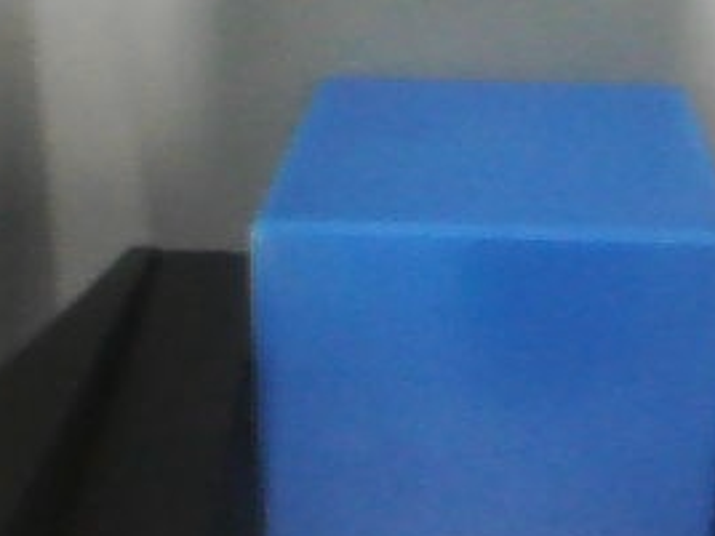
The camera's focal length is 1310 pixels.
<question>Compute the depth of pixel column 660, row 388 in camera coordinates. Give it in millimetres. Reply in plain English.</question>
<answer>Approximately 97 millimetres.</answer>
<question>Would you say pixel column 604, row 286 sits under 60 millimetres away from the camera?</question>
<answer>no</answer>
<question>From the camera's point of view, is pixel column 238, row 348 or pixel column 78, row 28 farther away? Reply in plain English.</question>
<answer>Farther: pixel column 78, row 28</answer>
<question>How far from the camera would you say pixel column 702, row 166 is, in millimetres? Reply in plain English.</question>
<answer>Roughly 105 millimetres from the viewpoint.</answer>
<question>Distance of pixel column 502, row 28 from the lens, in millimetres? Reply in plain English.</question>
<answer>It's 122 millimetres away.</answer>
